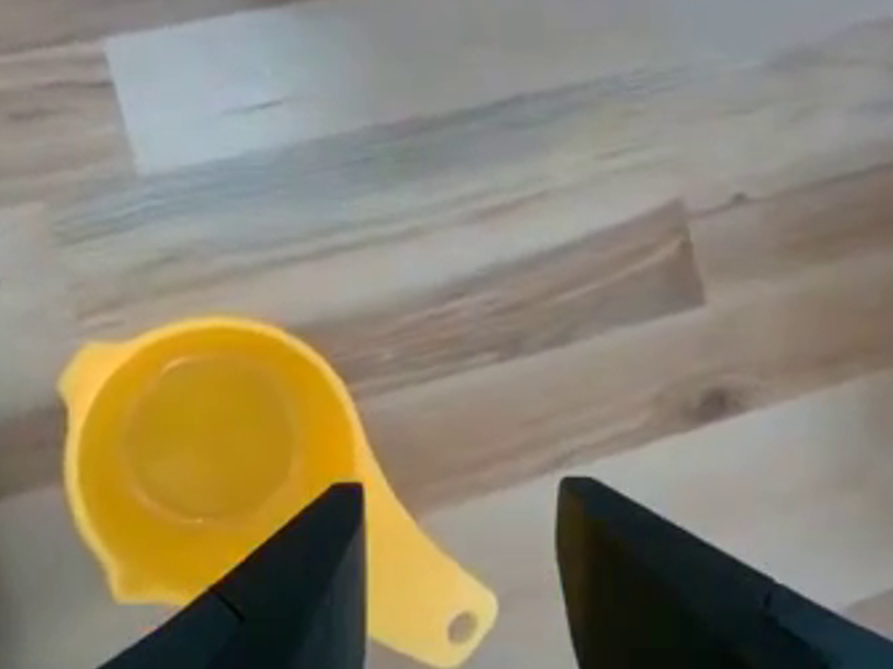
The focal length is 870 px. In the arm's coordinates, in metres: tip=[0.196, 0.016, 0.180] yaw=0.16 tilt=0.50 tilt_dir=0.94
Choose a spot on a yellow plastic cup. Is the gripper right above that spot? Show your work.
Yellow plastic cup: pixel (217, 435)
Going straight down, the gripper lands at: (211, 426)
Gap right in the image ≈ 0.001 m
Gap up in the image ≈ -0.003 m
Image right, in the arm's axes = (cos(yaw), sin(yaw)) = (cos(0.16), sin(0.16)) = (0.987, 0.159)
Image up, in the arm's axes = (-sin(yaw), cos(yaw)) = (-0.159, 0.987)
Move = gap right · image right + gap up · image up = 0.001 · (0.987, 0.159) + (-0.003) · (-0.159, 0.987) = (0.001, -0.003) m
Target = tip + move = (0.196, 0.016) + (0.001, -0.003) = (0.197, 0.013) m
Length of the move = √(0.001² + (-0.003)²) = 0.003 m
Lined up (within 0.02 m)? 0.003 < 0.02, so yes
